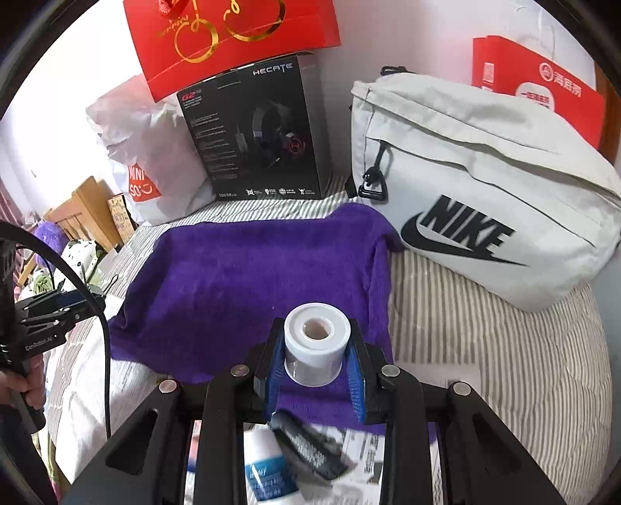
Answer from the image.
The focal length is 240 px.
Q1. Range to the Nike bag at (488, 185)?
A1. 16.7 cm

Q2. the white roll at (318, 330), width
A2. 2.5 cm

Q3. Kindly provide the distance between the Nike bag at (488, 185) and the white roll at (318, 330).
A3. 19.6 cm

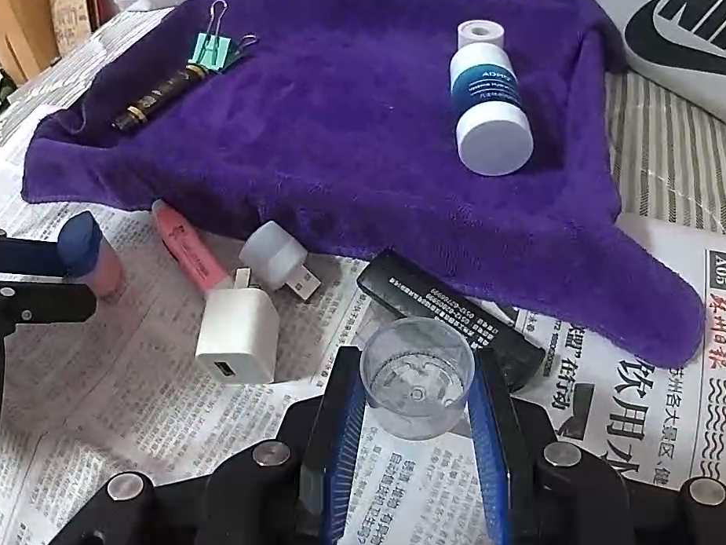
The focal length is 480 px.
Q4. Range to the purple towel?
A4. 26.2 cm

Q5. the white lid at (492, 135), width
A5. 3.5 cm

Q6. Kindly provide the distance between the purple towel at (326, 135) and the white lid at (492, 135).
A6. 9.7 cm

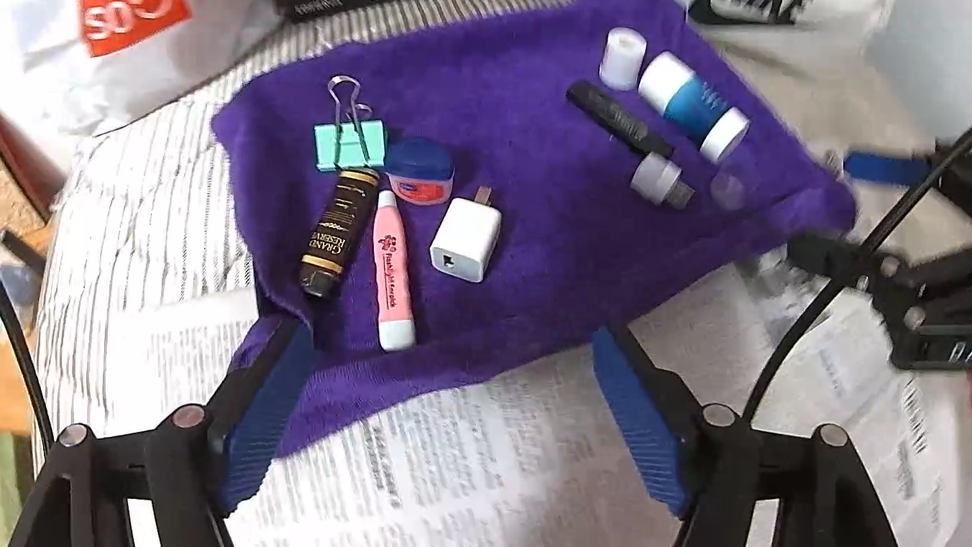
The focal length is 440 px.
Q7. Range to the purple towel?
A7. 22.6 cm

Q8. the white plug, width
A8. 2.7 cm

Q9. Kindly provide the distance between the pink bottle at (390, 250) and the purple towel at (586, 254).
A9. 10.2 cm

